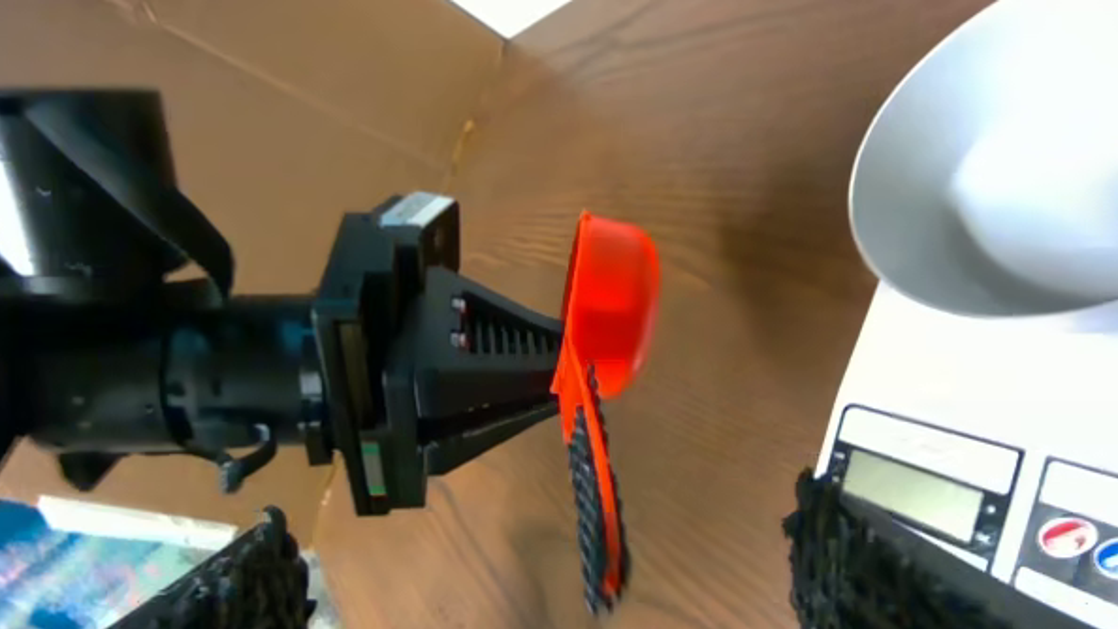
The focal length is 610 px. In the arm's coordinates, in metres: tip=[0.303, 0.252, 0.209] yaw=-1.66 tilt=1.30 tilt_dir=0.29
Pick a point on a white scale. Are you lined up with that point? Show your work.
White scale: pixel (979, 441)
Spot straight below the gripper: (626, 587)
Gap right in the picture ≈ 0.019 m
Gap up in the picture ≈ 0.078 m
Picture right, in the arm's axes = (cos(yaw), sin(yaw)) = (cos(-1.66), sin(-1.66)) = (-0.089, -0.996)
Picture up, in the arm's axes = (-sin(yaw), cos(yaw)) = (0.996, -0.089)
Move = gap right × picture right + gap up × picture up = 0.019 × (-0.089, -0.996) + 0.078 × (0.996, -0.089) = (0.076, -0.026) m
New position = tip + move = (0.303, 0.252) + (0.076, -0.026) = (0.379, 0.226) m
Distance to move = √(0.076² + (-0.026)²) = 0.080 m
Lined up (within 0.02 m)? 0.080 ≥ 0.02, so no
